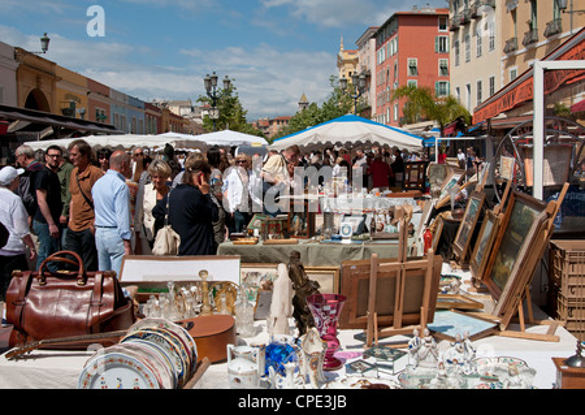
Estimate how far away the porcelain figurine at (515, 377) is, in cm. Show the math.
Opposite edges: (515, 363), (515, 388)
Physical span ≈ 10.0 cm
Span in the image = 388 - 363 = 25 px
Focal length ≈ 530 px
Depth = focal length × physical span / span in the image = 530 × 10.0 / 25 = 212.0 cm
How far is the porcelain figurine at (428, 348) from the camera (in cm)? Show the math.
Opposite edges: (426, 329), (426, 367)
Physical span ≈ 16.1 cm
Span in the image = 367 - 329 = 38 px
Depth = focal length × physical span / span in the image = 530 × 16.1 / 38 = 224.6 cm
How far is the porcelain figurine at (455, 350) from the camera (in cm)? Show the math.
Opposite edges: (458, 334), (457, 363)
Physical span ≈ 12.5 cm
Span in the image = √((458 - 457)² + (363 - 334)²) = 29 px
Depth = focal length × physical span / span in the image = 530 × 12.5 / 29 = 228.4 cm
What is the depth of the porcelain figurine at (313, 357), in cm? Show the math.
Opposite edges: (312, 327), (312, 387)
Physical span ≈ 25.9 cm
Span in the image = 387 - 327 = 60 px
Depth = focal length × physical span / span in the image = 530 × 25.9 / 60 = 228.8 cm
